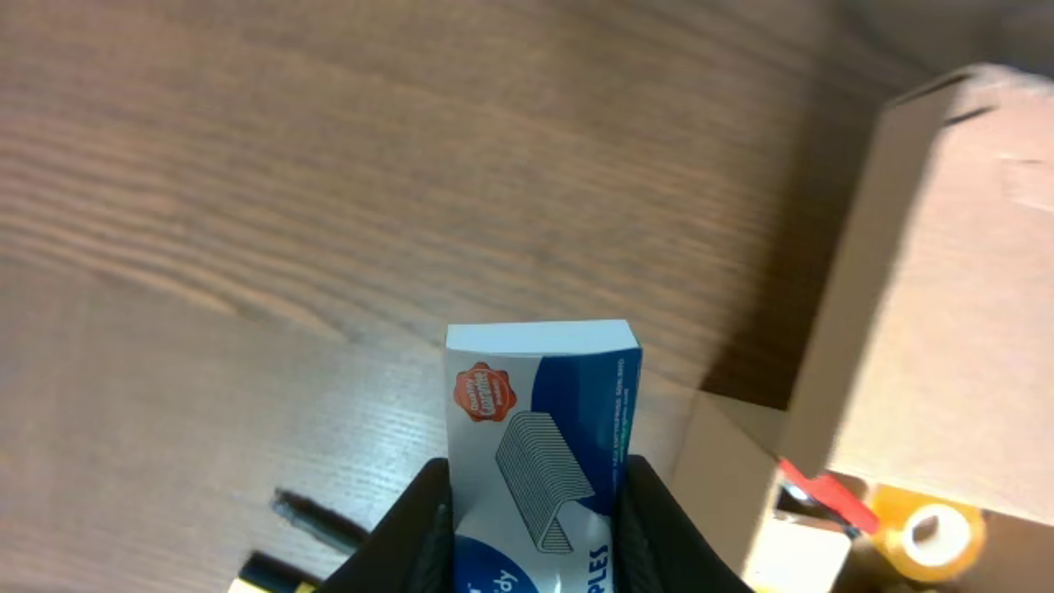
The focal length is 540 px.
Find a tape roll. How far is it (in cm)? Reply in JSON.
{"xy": [931, 534], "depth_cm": 30.2}
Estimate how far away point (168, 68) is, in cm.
27.6
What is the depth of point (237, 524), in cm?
30.7
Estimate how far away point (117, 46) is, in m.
0.27
